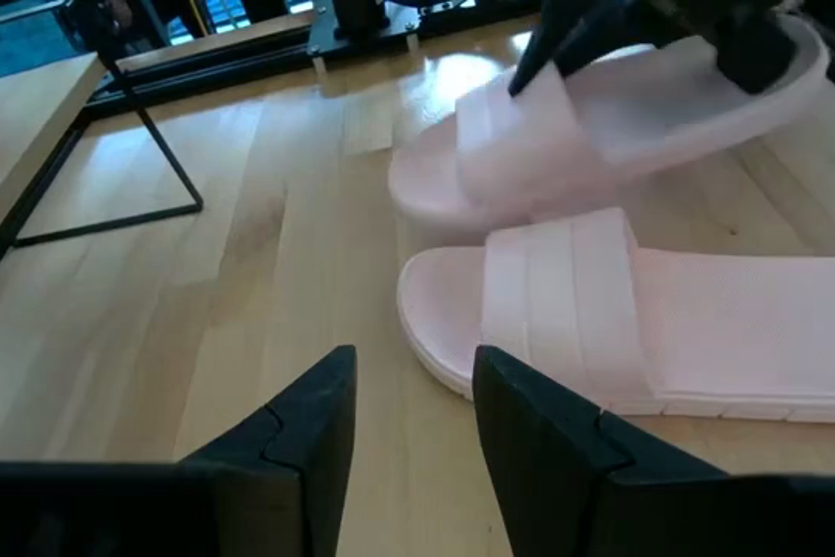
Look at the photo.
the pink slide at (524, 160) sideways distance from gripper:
right: 7.7 cm
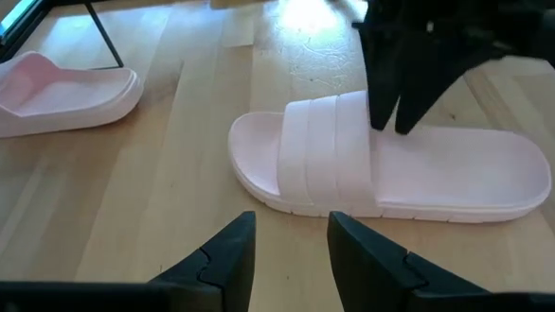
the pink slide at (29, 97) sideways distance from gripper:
left: 30.2 cm
